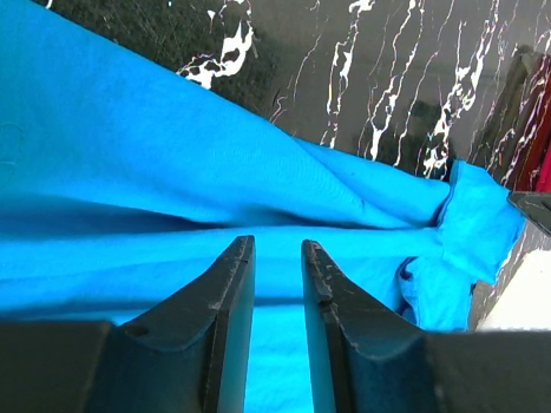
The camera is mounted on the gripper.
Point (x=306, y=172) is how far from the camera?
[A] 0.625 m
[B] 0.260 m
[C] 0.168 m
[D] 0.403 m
B
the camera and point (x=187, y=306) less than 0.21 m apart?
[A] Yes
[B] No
A
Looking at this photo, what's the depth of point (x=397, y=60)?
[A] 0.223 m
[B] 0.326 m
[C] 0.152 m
B
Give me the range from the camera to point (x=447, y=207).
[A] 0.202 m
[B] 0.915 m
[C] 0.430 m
C
